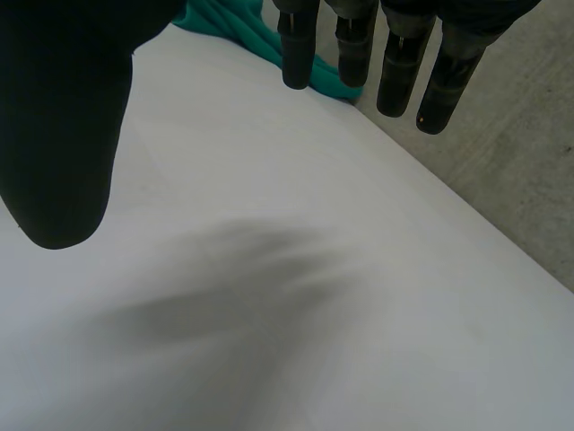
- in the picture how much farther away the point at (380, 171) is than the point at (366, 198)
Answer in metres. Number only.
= 0.103
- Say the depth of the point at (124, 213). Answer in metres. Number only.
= 0.204
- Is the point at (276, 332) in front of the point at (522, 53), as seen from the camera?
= yes
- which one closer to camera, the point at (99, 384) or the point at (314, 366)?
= point at (99, 384)
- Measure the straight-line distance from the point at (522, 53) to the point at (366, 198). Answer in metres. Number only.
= 0.399
